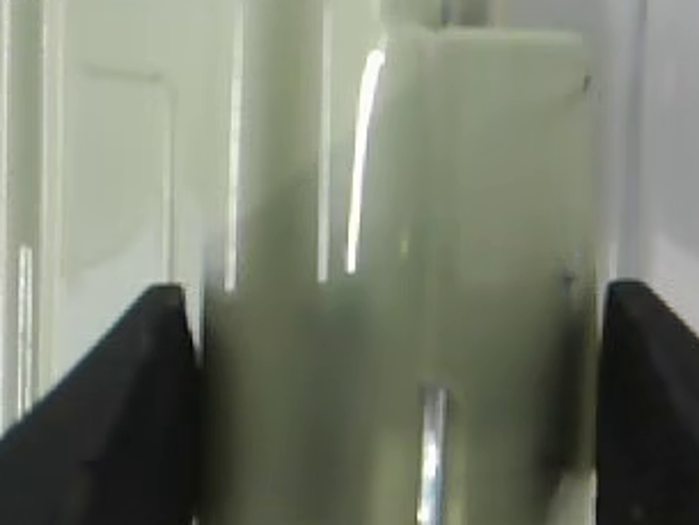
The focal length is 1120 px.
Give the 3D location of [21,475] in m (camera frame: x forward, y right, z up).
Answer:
(0.087, -0.024, -0.015)

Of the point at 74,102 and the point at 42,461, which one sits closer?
the point at 42,461

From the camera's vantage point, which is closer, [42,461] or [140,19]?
[42,461]

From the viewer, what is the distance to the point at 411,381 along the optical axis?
101 millimetres

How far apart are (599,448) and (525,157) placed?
0.120 feet

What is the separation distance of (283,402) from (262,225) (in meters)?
0.017

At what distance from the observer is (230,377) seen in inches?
4.43

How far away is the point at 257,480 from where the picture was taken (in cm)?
11.2

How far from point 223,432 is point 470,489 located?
25 mm

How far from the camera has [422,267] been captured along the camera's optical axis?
9.9 centimetres

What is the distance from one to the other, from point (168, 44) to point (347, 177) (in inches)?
1.34

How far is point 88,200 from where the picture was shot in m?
0.142

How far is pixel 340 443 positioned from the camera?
10.5 centimetres

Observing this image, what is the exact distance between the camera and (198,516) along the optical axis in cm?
12.0

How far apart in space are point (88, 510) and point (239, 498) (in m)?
0.030

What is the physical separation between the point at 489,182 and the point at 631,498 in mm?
34

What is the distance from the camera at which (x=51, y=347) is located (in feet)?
0.491

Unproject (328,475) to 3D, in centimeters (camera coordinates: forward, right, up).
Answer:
(10.6, -0.2, -1.9)

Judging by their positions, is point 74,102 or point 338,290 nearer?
point 338,290

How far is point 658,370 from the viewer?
3.91 inches

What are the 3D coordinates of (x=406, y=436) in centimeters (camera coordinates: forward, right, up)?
(10.2, 0.5, -1.5)
